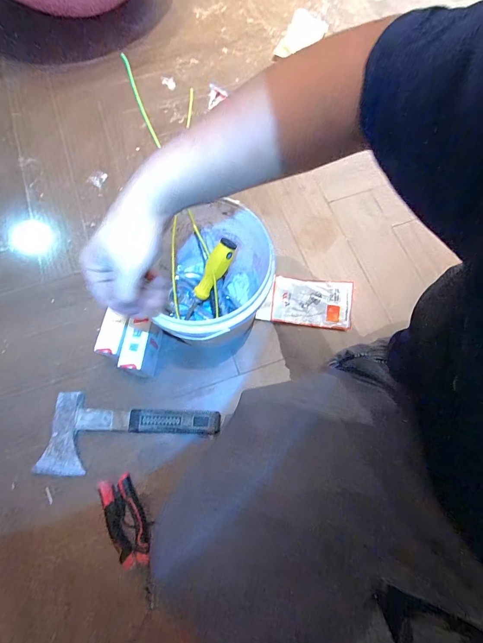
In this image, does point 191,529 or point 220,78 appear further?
point 220,78

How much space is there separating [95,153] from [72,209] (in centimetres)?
15.8

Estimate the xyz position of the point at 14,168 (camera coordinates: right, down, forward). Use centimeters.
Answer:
(-53.8, -36.3, 75.0)

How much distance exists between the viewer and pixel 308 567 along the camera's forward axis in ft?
1.56

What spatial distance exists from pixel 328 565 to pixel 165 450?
0.31 metres

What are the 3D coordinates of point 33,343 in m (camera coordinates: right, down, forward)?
(-0.407, 0.043, 0.619)

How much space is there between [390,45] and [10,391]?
73.4 cm

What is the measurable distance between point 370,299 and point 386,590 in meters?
0.47

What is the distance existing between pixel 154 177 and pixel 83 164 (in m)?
0.59

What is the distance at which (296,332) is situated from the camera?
62.5cm

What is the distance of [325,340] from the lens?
620 millimetres

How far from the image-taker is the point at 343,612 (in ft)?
1.44

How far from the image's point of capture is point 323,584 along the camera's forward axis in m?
0.46

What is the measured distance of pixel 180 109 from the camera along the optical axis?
805mm

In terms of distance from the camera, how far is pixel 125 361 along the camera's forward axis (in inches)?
20.01

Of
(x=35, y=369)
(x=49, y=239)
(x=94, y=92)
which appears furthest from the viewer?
(x=94, y=92)

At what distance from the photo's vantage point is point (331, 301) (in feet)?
2.07

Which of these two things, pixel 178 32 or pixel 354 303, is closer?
pixel 354 303

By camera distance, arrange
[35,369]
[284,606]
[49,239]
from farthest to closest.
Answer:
1. [49,239]
2. [35,369]
3. [284,606]

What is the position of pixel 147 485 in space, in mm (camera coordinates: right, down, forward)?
(-159, 278, 539)

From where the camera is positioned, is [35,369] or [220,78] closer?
[35,369]

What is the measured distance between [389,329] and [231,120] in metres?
0.50

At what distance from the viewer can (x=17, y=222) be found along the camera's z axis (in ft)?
2.30
